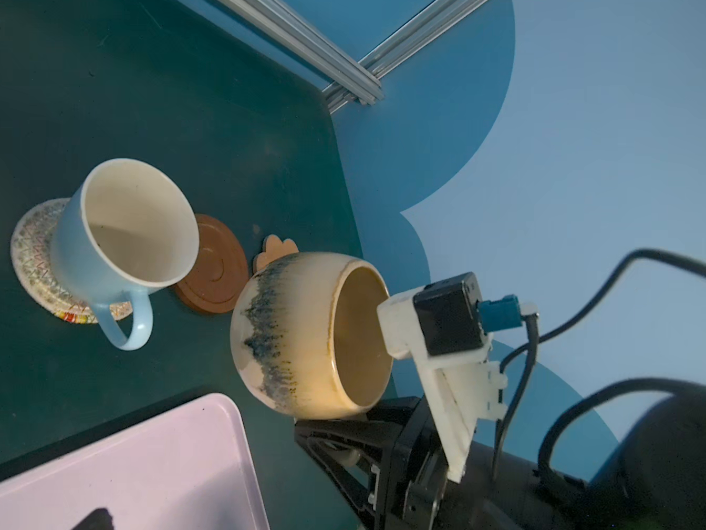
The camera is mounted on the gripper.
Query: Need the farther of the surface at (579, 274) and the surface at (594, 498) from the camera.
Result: The surface at (579, 274).
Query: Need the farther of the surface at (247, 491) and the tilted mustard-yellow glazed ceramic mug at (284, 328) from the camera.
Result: The surface at (247, 491).
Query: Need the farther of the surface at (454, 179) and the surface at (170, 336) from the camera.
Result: The surface at (454, 179).
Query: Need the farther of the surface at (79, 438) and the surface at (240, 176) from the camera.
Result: The surface at (240, 176).
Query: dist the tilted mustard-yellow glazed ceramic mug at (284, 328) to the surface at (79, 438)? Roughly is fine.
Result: 202 millimetres.
